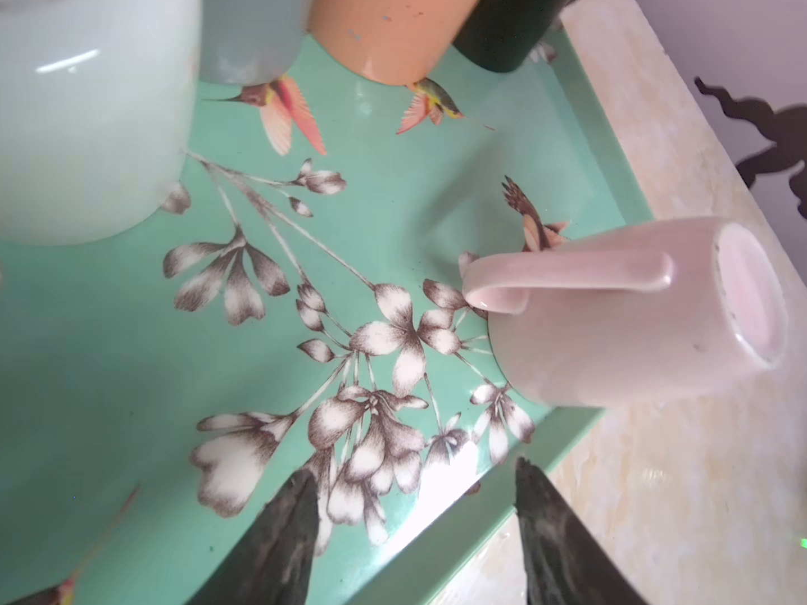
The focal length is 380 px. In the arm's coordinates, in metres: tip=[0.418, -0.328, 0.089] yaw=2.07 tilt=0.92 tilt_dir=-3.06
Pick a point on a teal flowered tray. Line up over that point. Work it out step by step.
Teal flowered tray: pixel (271, 318)
Spot straight below the gripper: (333, 468)
Error right in the image ≈ -0.031 m
Error up in the image ≈ 0.054 m
Image right, in the arm's axes = (cos(yaw), sin(yaw)) = (cos(2.07), sin(2.07)) = (-0.479, 0.878)
Image up, in the arm's axes = (-sin(yaw), cos(yaw)) = (-0.878, -0.479)
Move = error right * image right + error up * image up = -0.031 * (-0.479, 0.878) + 0.054 * (-0.878, -0.479) = (-0.033, -0.053) m
New position = tip + move = (0.418, -0.328) + (-0.033, -0.053) = (0.385, -0.381) m
Distance to move = sqrt((-0.033)^2 + (-0.053)^2) = 0.062 m
Already lined up (within 0.02 m)? 0.062 >= 0.02, so no
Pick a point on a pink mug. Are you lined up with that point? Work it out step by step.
Pink mug: pixel (645, 312)
Spot straight below the gripper: (333, 468)
Error right in the image ≈ 0.091 m
Error up in the image ≈ 0.052 m
Image right, in the arm's axes = (cos(yaw), sin(yaw)) = (cos(2.07), sin(2.07)) = (-0.479, 0.878)
Image up, in the arm's axes = (-sin(yaw), cos(yaw)) = (-0.878, -0.479)
Move = error right * image right + error up * image up = 0.091 * (-0.479, 0.878) + 0.052 * (-0.878, -0.479) = (-0.089, 0.055) m
New position = tip + move = (0.418, -0.328) + (-0.089, 0.055) = (0.329, -0.273) m
Distance to move = sqrt((-0.089)^2 + 0.055^2) = 0.105 m
Lined up (within 0.02 m)? 0.105 >= 0.02, so no
